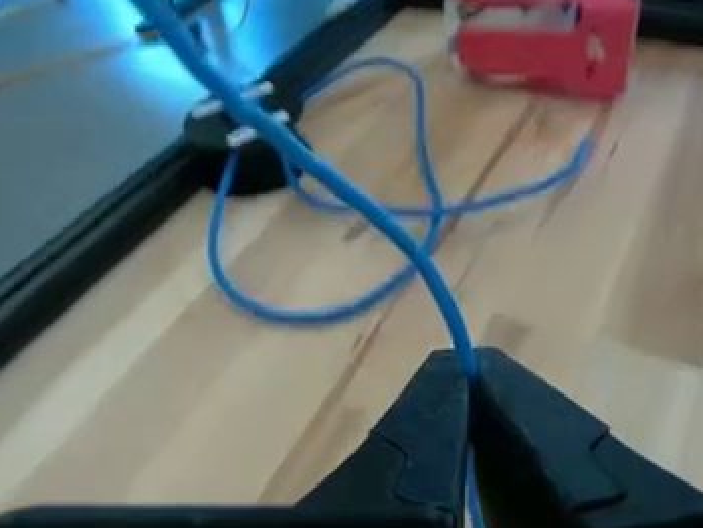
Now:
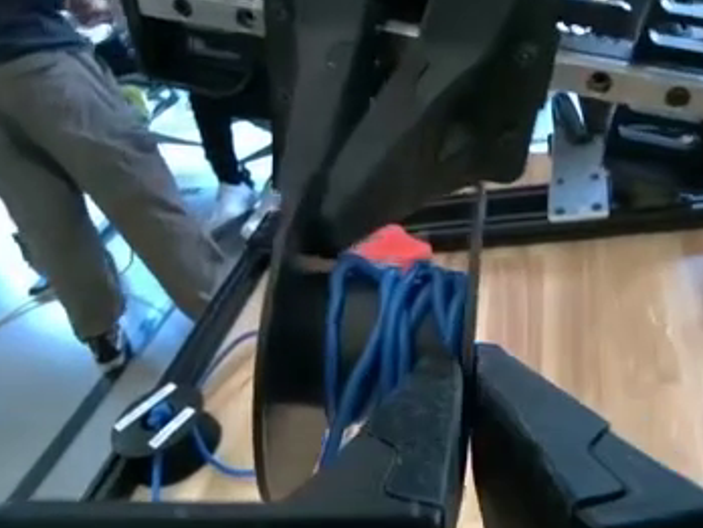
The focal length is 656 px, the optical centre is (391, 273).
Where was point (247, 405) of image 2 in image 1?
[356, 136]
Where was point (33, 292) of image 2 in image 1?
[139, 29]
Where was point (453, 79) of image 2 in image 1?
out of view
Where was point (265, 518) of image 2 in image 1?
on the gripper
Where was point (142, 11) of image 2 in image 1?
moved
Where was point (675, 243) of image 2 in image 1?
out of view
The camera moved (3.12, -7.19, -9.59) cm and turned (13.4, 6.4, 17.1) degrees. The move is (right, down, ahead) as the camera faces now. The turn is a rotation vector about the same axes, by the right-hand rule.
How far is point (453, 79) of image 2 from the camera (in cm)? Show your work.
Match in image 1: out of view, so can't triangulate
Depth by eye ~ 15.3 cm
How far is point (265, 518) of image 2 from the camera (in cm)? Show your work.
Match in image 1: it moves with the camera, so can't triangulate
Depth by eye ~ 3.6 cm
